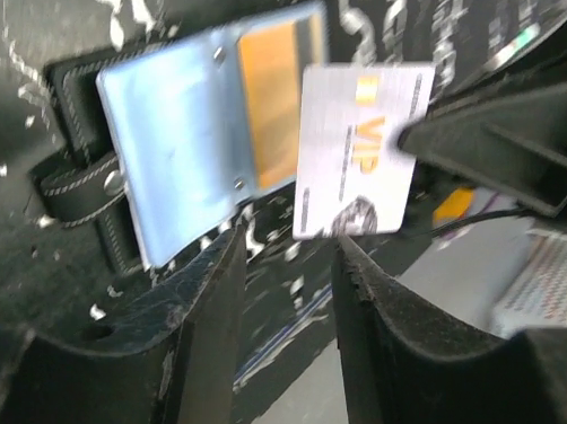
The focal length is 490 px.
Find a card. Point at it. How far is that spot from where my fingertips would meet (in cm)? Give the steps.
Where the fingertips would meet: at (284, 237), depth ≈ 14.9 cm
Card: at (363, 102), depth ≈ 19.6 cm
Forward = object depth - fingertip depth = 19.6 - 14.9 = 4.7 cm
Right of the fingertips ≈ 3.1 cm
Down from the fingertips ≈ -4.9 cm
Straight-line distance = √(forward² + right² + down²) = √(4.7² + 3.1² + (-4.9)²) = 7.5 cm
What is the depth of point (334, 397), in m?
0.442
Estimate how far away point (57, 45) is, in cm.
18.6
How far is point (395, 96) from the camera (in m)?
0.197
